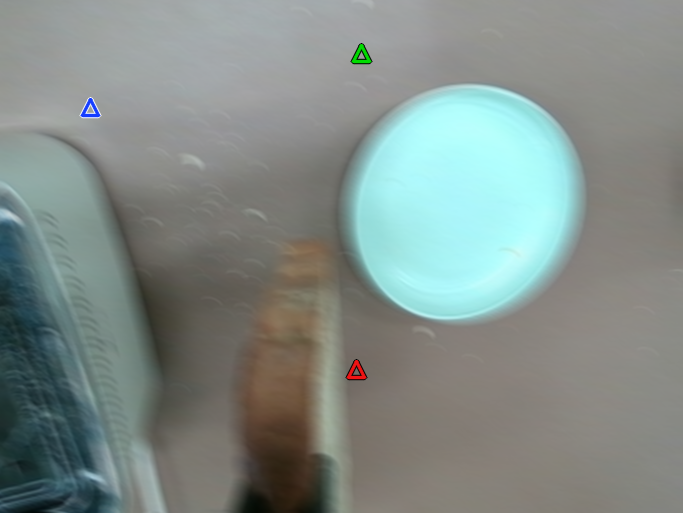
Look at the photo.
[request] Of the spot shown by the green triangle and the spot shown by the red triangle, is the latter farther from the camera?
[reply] Yes.
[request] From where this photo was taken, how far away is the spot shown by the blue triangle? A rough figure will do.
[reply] 45 centimetres.
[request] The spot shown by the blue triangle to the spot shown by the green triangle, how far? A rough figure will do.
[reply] 21 centimetres.
